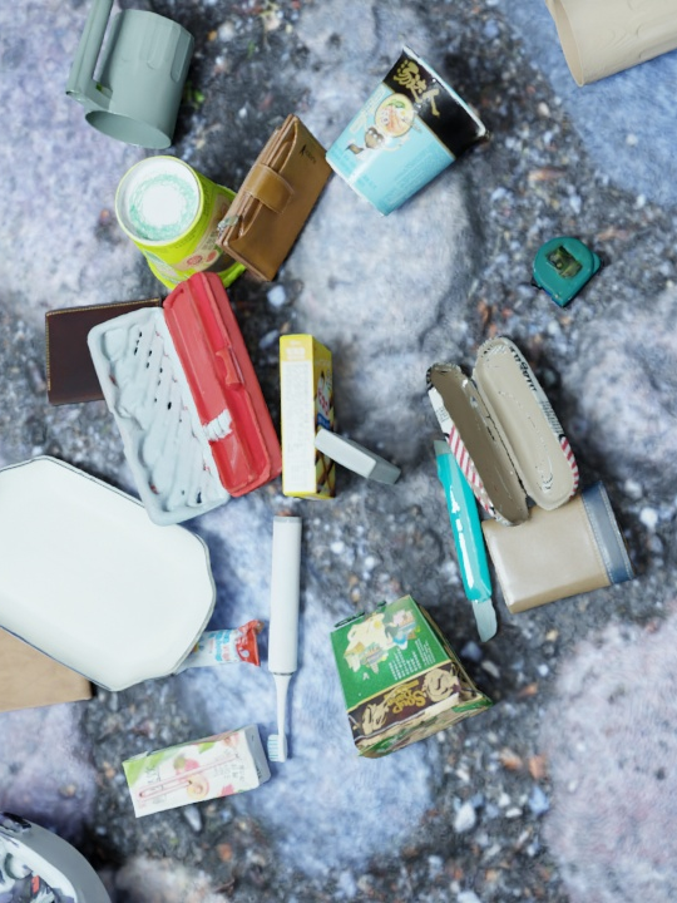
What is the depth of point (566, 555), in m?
0.988
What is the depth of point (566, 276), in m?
1.014
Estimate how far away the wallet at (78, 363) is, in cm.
110.4
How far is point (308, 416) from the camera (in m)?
1.008
